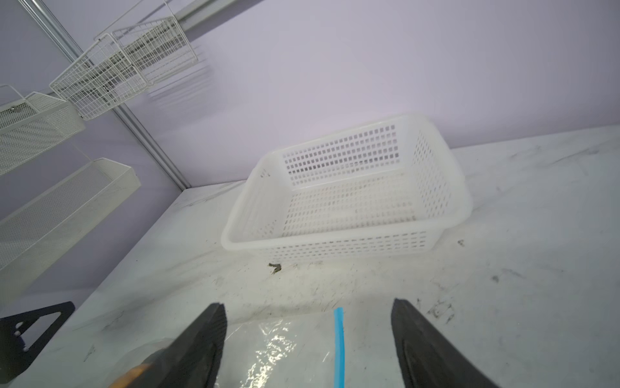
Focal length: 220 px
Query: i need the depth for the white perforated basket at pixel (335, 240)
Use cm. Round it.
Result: It's 28 cm away.
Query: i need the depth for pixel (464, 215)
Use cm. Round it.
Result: It's 23 cm away.
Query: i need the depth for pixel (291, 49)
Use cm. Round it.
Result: It's 45 cm away.
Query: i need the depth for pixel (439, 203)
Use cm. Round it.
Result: It's 30 cm away.
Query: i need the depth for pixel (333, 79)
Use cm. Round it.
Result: It's 46 cm away.
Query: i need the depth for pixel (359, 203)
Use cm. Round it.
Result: It's 44 cm away.
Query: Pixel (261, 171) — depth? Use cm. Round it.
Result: About 48 cm.
